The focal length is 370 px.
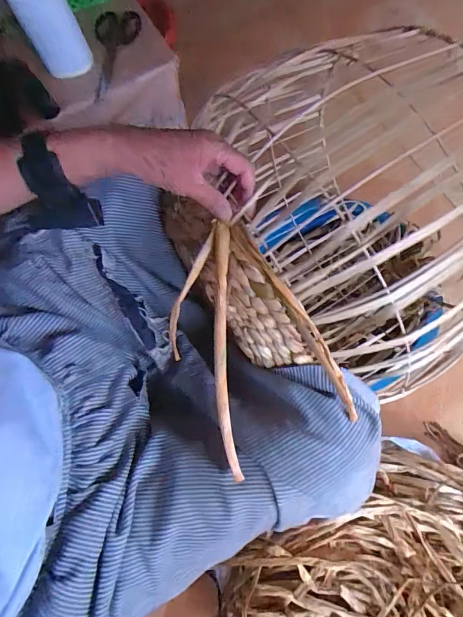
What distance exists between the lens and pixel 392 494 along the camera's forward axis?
62.9 centimetres

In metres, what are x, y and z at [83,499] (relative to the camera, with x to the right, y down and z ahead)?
(-0.148, 0.194, 0.385)

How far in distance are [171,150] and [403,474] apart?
2.199ft

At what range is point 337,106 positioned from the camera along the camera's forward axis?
379 mm

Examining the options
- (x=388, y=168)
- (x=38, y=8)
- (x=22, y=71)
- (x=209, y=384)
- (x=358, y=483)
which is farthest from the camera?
(x=22, y=71)

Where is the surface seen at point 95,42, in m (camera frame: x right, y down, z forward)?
(-0.235, -0.462, 0.672)

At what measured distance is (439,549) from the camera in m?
0.619

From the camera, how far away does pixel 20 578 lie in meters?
0.309

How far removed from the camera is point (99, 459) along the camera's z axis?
403 mm

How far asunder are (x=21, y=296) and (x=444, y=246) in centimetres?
50.0

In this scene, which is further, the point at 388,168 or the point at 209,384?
the point at 209,384

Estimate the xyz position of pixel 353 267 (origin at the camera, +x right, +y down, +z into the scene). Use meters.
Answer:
(0.123, -0.041, 0.368)

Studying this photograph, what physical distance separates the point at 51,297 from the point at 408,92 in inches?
18.89

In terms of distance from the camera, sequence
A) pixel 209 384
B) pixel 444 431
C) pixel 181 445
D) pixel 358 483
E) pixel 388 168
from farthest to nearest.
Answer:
pixel 444 431 → pixel 209 384 → pixel 181 445 → pixel 358 483 → pixel 388 168

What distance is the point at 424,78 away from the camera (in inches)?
15.34

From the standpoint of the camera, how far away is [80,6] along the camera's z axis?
2.236 ft

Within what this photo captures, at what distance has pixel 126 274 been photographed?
55.1cm

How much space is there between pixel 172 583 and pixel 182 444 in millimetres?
151

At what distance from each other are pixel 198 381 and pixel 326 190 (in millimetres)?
285

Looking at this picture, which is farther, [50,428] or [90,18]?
[90,18]

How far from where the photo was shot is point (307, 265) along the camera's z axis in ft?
1.254

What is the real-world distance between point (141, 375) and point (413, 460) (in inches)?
21.43

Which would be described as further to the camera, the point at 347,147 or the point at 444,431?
the point at 444,431
